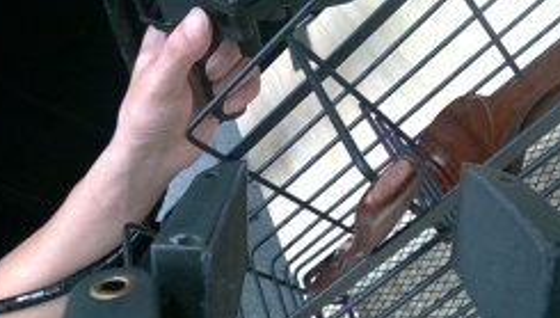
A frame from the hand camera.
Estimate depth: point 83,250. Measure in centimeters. 36.2
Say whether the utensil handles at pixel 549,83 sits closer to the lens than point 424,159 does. Yes
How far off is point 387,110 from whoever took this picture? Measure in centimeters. 33.2
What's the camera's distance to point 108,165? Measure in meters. 0.337
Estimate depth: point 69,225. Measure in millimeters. 359
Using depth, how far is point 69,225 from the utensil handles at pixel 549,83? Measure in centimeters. 32.3
